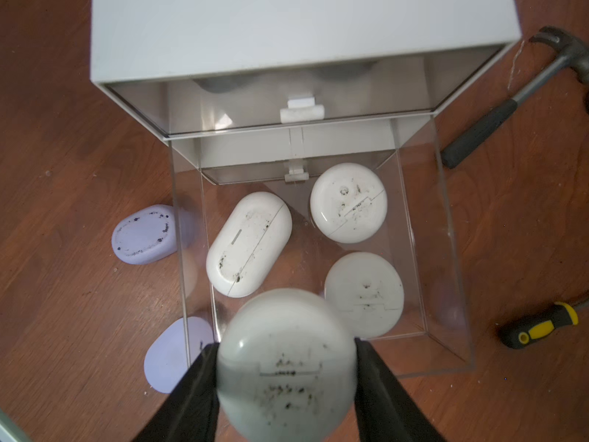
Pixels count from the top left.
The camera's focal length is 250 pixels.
From the lens, the point at column 284, row 297 is about 3.3 in away.
The point at column 25, row 352 sits 8.3 in from the camera.
From the camera's viewpoint, the farther of the point at column 71, row 300 and the point at column 195, row 78 is the point at column 71, row 300.
In camera coordinates, the point at column 32, row 394 has a depth of 8.2 in.
Out of the point at column 179, row 414 and the point at column 37, row 312, the one further from the camera is the point at column 37, row 312.
